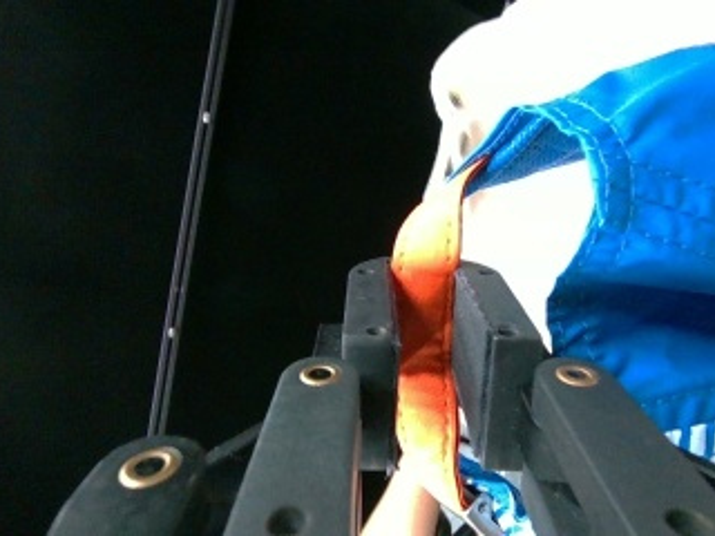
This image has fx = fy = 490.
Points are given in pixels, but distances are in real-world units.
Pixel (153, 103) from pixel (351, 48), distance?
About 58.1cm.
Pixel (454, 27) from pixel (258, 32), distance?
About 63.8cm.
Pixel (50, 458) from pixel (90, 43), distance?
About 102.1cm.
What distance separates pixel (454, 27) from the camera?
About 155.2cm.
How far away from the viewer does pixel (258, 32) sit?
About 134.0cm.
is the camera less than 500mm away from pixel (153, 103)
No.
